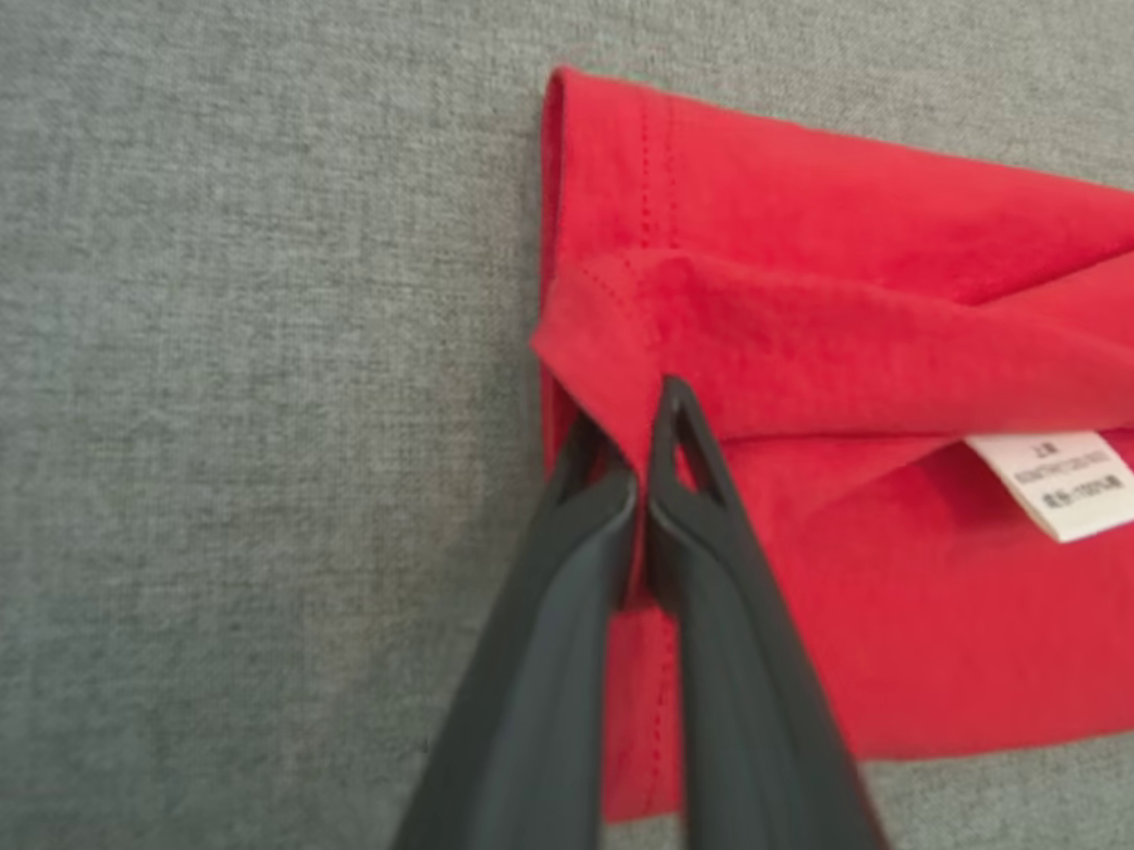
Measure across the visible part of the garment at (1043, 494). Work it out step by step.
Real size ≈ 12.3 cm
Edge pixels: (1016, 746), (1077, 183)
Apparent size = √((1077 − 1016)² + (746 − 183)²) = 566 px
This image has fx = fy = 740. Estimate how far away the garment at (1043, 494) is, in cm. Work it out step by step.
Depth = focal length × real size ÷ apparent size = 740 × 12.3 ÷ 566 = 16.1 cm
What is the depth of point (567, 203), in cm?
11.9
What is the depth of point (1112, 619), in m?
0.15
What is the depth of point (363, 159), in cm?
11.3
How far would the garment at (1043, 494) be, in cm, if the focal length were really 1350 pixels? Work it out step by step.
Depth = focal length × real size ÷ apparent size = 1350 × 12.3 ÷ 566 = 29.3 cm
